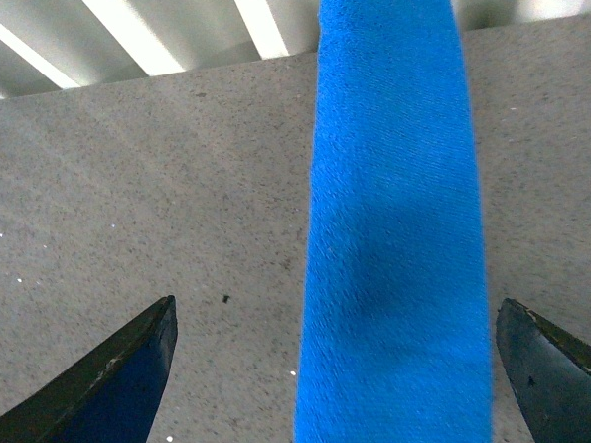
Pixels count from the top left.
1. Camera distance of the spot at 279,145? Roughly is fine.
That's 42 centimetres.
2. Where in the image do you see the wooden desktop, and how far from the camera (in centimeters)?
I can't spot any wooden desktop.
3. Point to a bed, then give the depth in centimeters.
This photo doesn't show any bed.
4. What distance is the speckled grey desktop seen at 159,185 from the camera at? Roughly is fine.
Around 44 centimetres.
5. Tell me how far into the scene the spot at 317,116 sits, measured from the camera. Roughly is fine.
23 centimetres or so.
